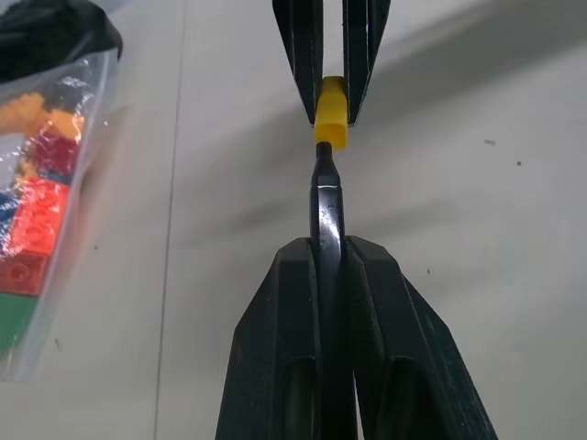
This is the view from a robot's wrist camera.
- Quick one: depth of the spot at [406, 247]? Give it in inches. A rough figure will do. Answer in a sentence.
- From where the picture was taken, the spot at [406, 247] is about 7 inches away.
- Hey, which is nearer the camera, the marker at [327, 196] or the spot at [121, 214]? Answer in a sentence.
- From the camera's viewpoint, the closer of the marker at [327, 196] and the spot at [121, 214] is the marker at [327, 196].
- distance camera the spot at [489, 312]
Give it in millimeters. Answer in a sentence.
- The distance from the camera to the spot at [489, 312] is 156 millimeters.
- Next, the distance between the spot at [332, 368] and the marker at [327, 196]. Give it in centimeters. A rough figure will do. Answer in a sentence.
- The spot at [332, 368] and the marker at [327, 196] sit about 4 centimeters from each other.
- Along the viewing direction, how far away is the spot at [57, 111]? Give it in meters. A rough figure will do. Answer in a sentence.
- Along the camera's viewing axis, the spot at [57, 111] is 0.35 meters out.
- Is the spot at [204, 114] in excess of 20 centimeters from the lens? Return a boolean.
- True
